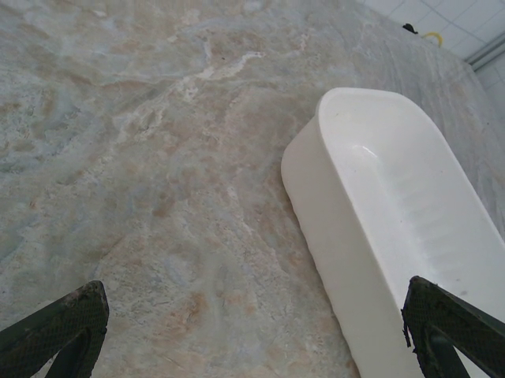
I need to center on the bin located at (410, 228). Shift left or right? Right
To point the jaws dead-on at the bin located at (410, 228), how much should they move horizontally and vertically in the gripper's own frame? Right 15.4 centimeters / down 9.9 centimeters
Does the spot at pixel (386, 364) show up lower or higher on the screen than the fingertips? Lower
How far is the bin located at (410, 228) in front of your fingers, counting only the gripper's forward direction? 18.1 centimeters
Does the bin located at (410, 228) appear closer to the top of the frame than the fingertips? Yes
